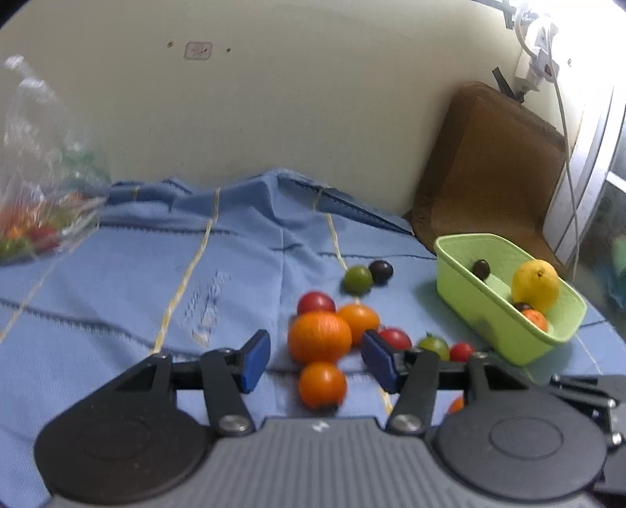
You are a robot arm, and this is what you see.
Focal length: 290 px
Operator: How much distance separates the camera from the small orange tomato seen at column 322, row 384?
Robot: The estimated depth of the small orange tomato seen at column 322, row 384 from the camera is 15.1 centimeters.
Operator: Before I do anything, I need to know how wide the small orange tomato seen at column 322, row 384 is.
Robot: Side to side, the width of the small orange tomato seen at column 322, row 384 is about 2.7 centimeters.
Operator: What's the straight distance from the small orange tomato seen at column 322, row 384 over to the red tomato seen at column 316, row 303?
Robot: As the crow flies, the small orange tomato seen at column 322, row 384 to the red tomato seen at column 316, row 303 is 6.8 centimeters.
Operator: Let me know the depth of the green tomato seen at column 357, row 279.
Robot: The green tomato seen at column 357, row 279 has a depth from the camera of 25.6 centimeters.
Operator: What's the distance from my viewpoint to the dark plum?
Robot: The camera's distance to the dark plum comes out to 27.9 centimeters.
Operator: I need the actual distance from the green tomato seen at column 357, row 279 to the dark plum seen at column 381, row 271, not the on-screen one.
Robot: The green tomato seen at column 357, row 279 and the dark plum are 3.6 centimeters apart.
